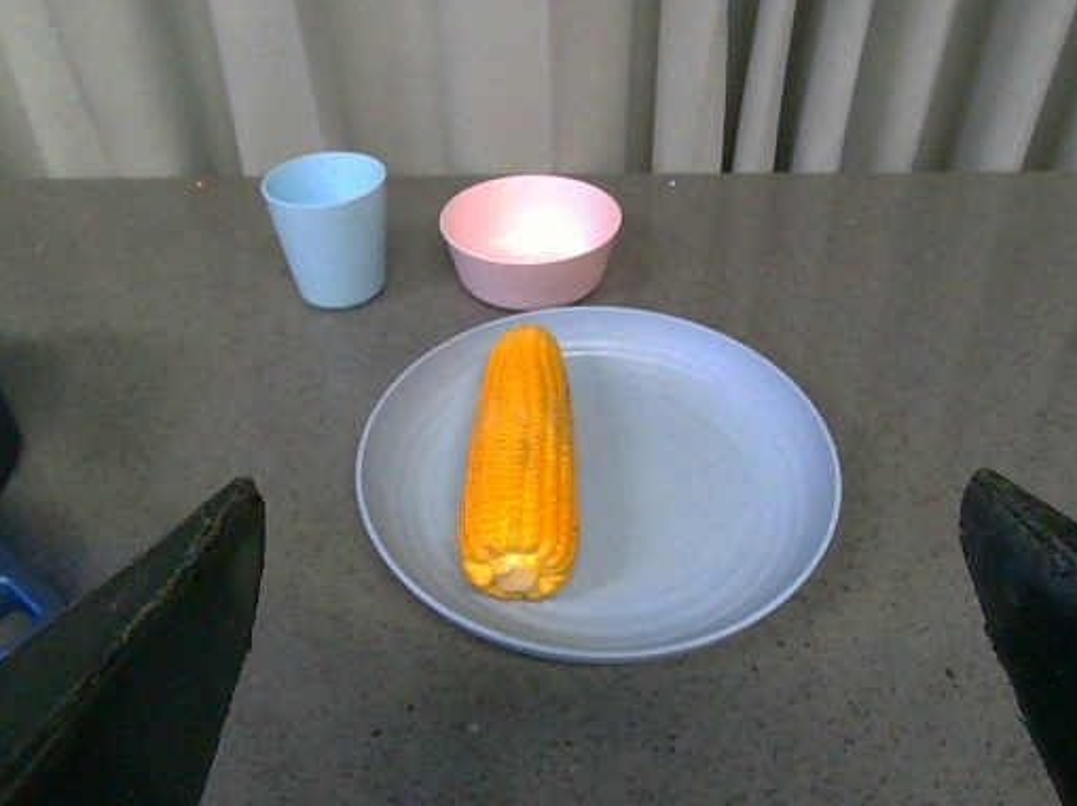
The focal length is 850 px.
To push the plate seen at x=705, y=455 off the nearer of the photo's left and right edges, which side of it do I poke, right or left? left
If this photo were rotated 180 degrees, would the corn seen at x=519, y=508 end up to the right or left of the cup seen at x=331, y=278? left
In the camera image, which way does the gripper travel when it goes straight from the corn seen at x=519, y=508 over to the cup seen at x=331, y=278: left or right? left
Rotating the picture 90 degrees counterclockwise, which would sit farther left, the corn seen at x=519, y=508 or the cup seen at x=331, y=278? the cup
